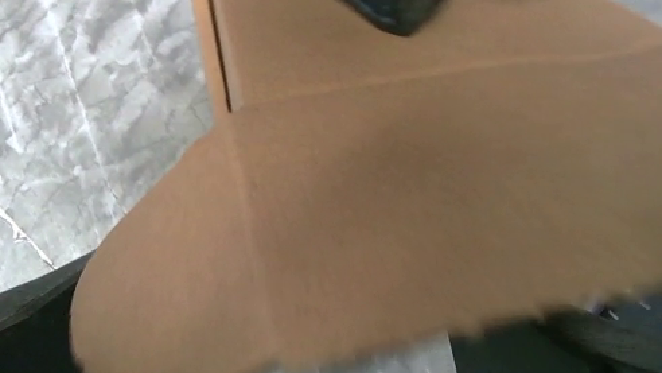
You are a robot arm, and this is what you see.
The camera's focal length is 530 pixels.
Find the left/right offset of the cardboard at column 532, row 158 relative to the tips of the gripper. Roughly is fine. Reply in plain English.
4 centimeters to the right to line up with the cardboard at column 532, row 158.
What's the range from the camera to the cardboard at column 532, row 158? Roughly is fine. Reply in plain English.
It's about 9 centimeters away.
